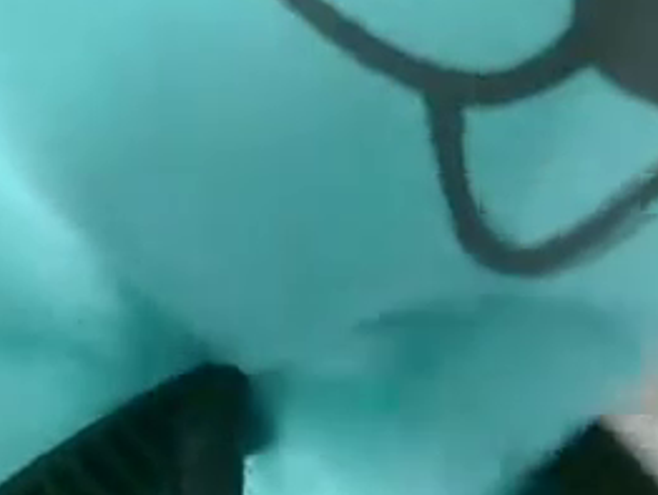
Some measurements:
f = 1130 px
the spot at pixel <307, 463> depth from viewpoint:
12.7 cm
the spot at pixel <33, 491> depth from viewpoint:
10.2 cm
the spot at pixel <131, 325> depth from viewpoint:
12.3 cm
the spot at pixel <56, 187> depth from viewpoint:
11.3 cm
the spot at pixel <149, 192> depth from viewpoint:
11.3 cm
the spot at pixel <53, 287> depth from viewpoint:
12.0 cm
